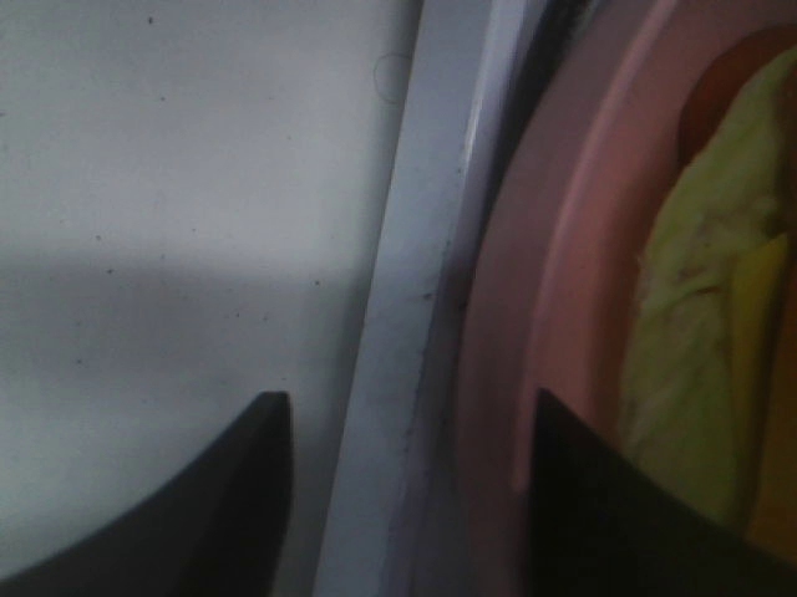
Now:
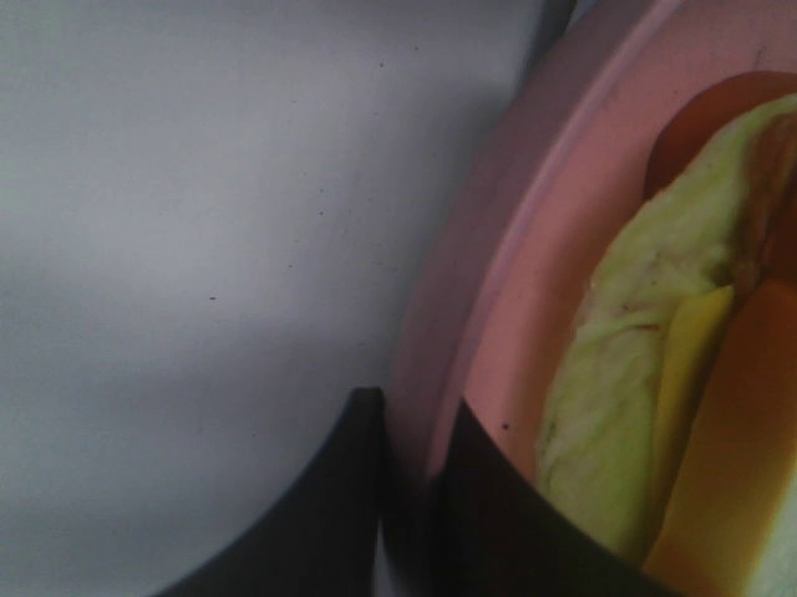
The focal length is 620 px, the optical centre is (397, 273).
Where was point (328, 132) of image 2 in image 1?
[65, 194]
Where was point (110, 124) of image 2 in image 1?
out of view
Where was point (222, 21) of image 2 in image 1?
out of view
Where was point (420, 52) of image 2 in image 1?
[188, 35]
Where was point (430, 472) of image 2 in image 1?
on the gripper
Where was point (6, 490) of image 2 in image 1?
out of view
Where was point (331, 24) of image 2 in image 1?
[13, 32]
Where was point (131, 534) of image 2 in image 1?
out of view
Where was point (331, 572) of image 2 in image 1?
on the gripper
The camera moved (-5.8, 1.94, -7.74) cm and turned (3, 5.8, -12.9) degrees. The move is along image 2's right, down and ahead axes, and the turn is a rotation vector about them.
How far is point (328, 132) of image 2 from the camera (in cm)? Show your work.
Match in image 1: (65, 194)
Lens distortion: small
Without the rotation = (65, 194) rotated by (-3, -5.8, 12.9) degrees = (8, 140)
Disparity in x = 8 - 328 = -320 px
Pixels from centre = 8 - 397 = -389 px
Depth = (focal length * move right - pixels from centre * move ahead) / disparity = (620 * (-5.8) - (-389) * (-7.74)) / (-320) = (-3596 - 3010.86) / (-320) = -6606.86 / (-320) = 20.6 cm
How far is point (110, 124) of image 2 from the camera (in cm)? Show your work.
Match in image 1: out of view, so can't triangulate
Depth: about 17.2 cm
